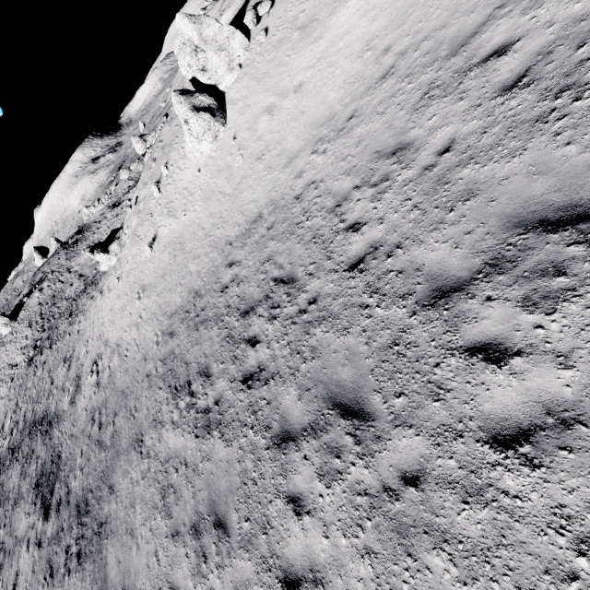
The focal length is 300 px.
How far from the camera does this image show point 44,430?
20.3 metres

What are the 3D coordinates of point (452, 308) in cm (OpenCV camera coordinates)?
(243, 21, 455)

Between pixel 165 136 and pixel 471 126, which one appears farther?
pixel 165 136

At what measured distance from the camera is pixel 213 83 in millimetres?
15031

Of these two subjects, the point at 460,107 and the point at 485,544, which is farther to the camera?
the point at 460,107

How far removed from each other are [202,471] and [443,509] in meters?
6.11

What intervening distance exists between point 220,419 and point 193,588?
3.32 m

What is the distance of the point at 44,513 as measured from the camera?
14141 mm

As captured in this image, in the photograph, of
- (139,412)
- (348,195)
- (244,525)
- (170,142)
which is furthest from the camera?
(170,142)

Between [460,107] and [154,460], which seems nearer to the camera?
[460,107]

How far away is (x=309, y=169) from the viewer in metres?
9.73

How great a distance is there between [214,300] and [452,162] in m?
8.61

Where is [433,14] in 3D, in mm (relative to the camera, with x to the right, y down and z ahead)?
(3555, -7192, 7559)

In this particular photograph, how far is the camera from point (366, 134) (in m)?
8.00

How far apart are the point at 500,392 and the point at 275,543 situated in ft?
15.2

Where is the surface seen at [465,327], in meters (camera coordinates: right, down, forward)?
(2.48, 0.48, 4.30)

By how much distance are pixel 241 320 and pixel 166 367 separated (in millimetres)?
4605

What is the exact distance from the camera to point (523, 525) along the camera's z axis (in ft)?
10.2

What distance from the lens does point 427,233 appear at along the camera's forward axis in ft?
17.9

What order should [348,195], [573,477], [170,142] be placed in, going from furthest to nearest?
[170,142], [348,195], [573,477]

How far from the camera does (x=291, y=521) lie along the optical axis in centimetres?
521

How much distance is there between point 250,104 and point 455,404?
14.8m

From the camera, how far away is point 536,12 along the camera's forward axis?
5352mm
